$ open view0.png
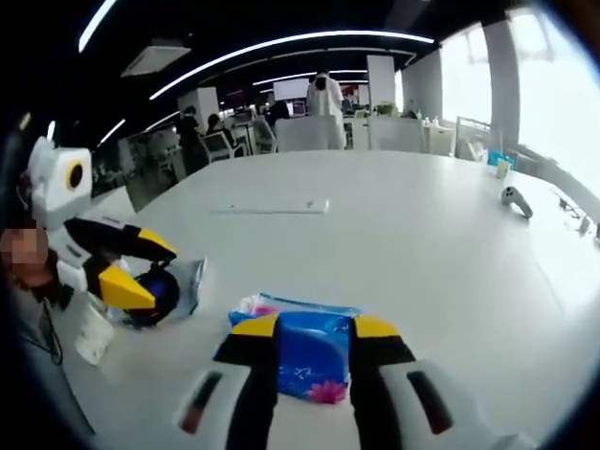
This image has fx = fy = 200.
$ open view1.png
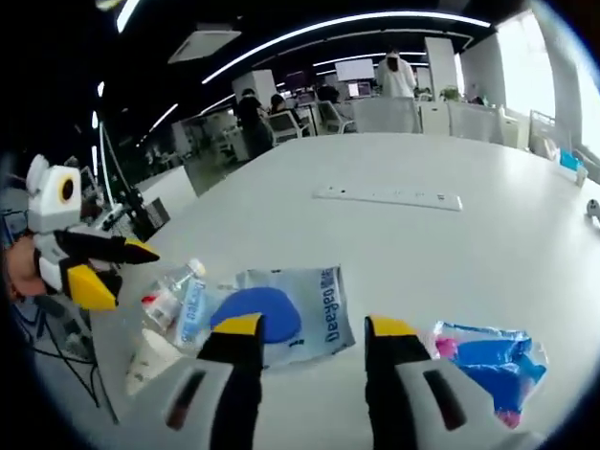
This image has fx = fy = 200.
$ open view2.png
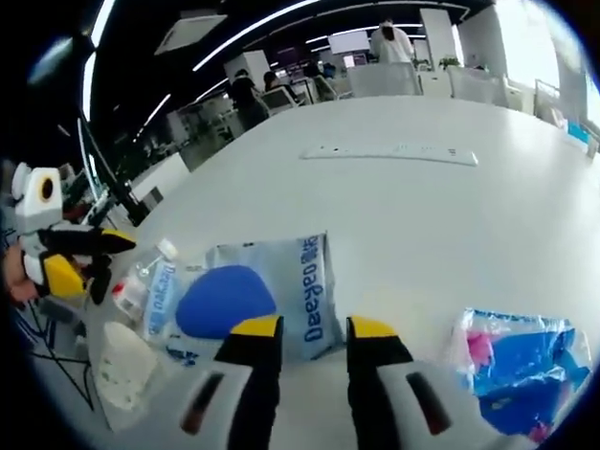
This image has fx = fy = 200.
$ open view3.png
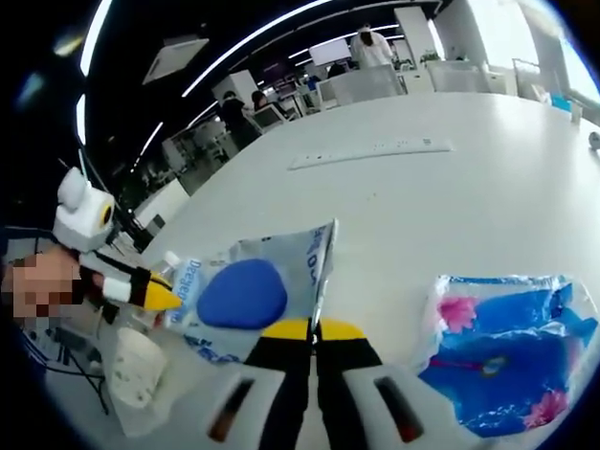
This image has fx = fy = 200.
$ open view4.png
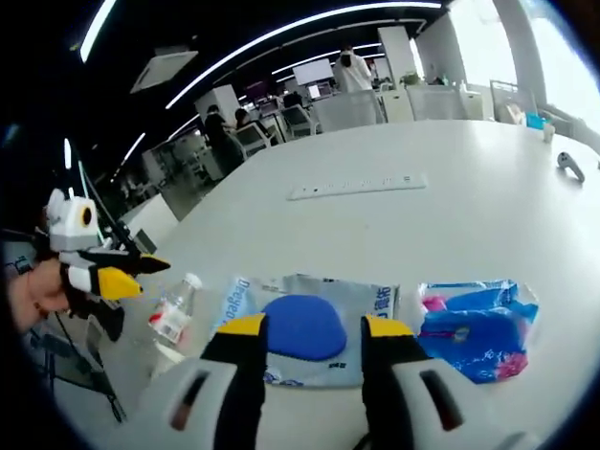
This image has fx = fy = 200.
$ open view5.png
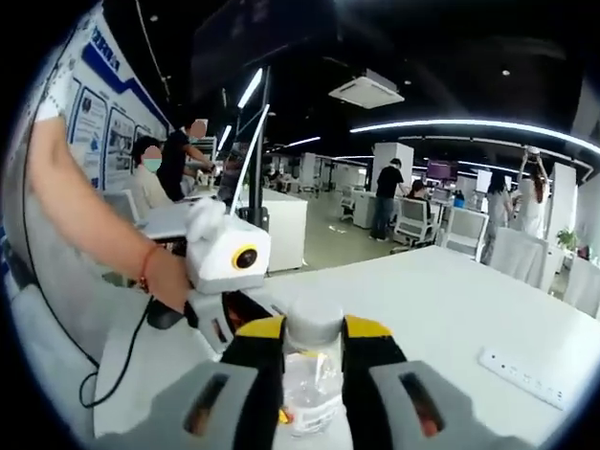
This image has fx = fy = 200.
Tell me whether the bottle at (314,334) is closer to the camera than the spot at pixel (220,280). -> yes
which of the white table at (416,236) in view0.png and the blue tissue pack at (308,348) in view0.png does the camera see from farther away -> the white table
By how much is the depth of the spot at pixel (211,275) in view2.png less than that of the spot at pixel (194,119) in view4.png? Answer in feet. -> 14.7 ft
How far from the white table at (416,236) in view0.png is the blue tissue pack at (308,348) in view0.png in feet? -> 0.8 ft
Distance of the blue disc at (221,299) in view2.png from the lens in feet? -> 0.5 ft
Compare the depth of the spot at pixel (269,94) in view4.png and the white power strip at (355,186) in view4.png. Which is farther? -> the spot at pixel (269,94) in view4.png
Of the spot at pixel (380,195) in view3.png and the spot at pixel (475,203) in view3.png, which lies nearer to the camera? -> the spot at pixel (475,203) in view3.png
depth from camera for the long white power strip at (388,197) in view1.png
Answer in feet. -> 1.1 ft
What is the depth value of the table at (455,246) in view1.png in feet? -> 0.7 ft
